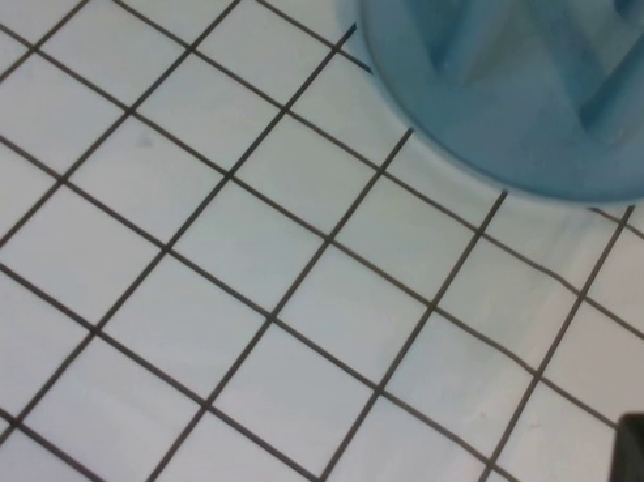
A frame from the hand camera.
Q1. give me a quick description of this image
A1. A blue round-edged object with raised parts sits at the top right over a white surface with a dark grid, and a bit of something dark shows at the lower right edge.

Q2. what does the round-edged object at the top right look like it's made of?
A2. It looks like smooth molded plastic.

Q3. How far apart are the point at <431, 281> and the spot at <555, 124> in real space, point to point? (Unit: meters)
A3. 0.098 meters

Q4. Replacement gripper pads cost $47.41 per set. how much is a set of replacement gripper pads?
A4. $47.41

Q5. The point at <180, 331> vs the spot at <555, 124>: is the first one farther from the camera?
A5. no

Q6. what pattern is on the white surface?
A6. dark crisscrossing grid lines

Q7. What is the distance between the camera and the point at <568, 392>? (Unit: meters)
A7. 0.301 meters

